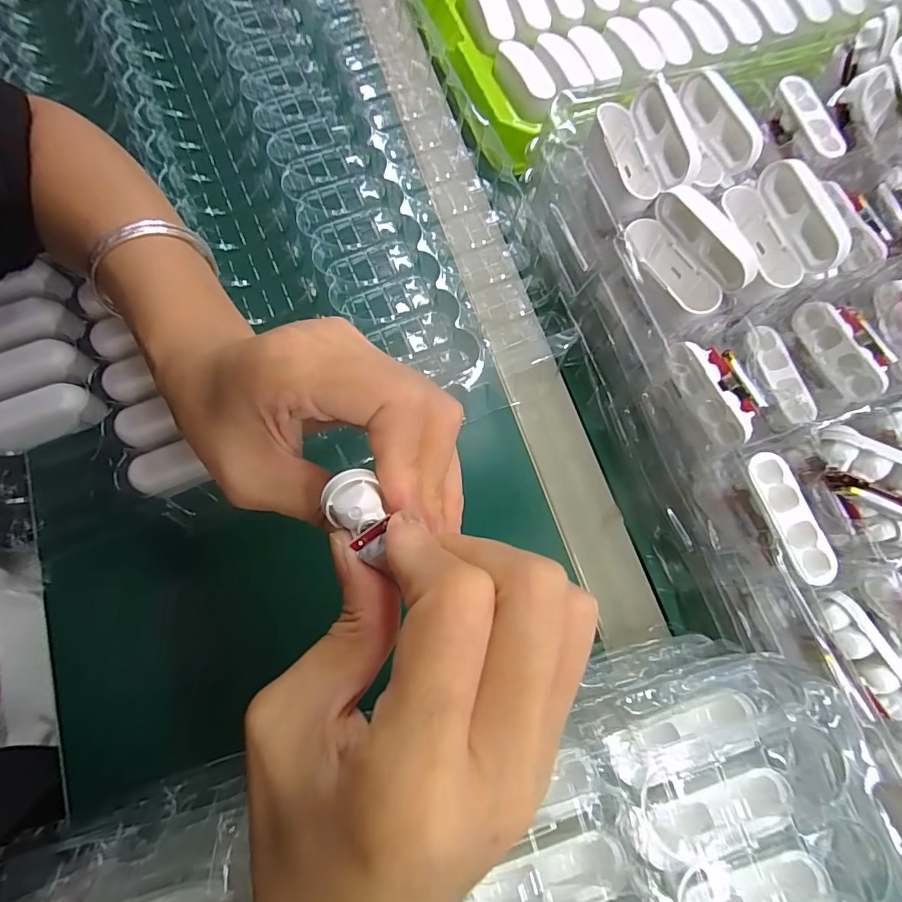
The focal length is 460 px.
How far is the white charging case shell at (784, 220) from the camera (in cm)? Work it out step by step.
Endpoints: (764, 168), (825, 275)
Real span: about 6.7 cm
Span in the image = sqrt((825 - 764)^2 + (275 - 168)^2) = 123 px
Distance from the camera = focal length * real span / span in the image = 460 * 6.7 / 123 = 25.1 cm
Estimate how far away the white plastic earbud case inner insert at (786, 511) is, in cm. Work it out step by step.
Endpoints: (756, 453), (827, 586)
Real span: about 7.2 cm
Span in the image = sqrt((827 - 756)^2 + (586 - 453)^2) = 151 px
Distance from the camera = focal length * real span / span in the image = 460 * 7.2 / 151 = 21.9 cm
